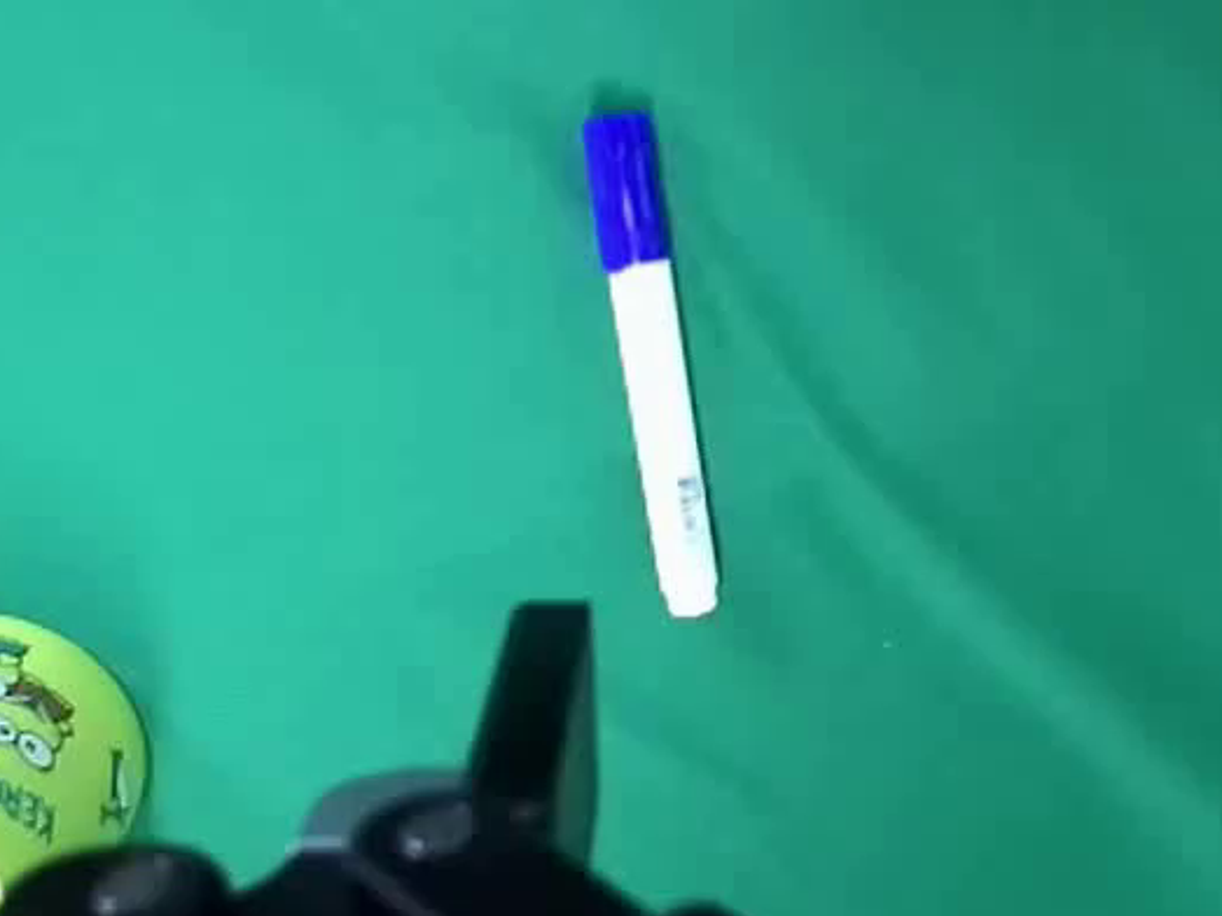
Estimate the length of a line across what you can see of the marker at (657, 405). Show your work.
True size ≈ 13.3 cm
Opposite edges: (614, 116), (689, 615)
Size in the image = √((689 − 614)² + (615 − 116)²) = 505 px
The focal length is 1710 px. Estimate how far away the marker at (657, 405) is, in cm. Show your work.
Distance = focal length × true size / size in the image = 1710 × 13.3 / 505 = 45.0 cm
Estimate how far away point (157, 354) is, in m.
0.445
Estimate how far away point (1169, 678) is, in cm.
47.9
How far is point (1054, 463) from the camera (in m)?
0.459
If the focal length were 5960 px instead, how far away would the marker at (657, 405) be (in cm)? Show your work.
Distance = focal length × true size / size in the image = 5960 × 13.3 / 505 = 157.0 cm
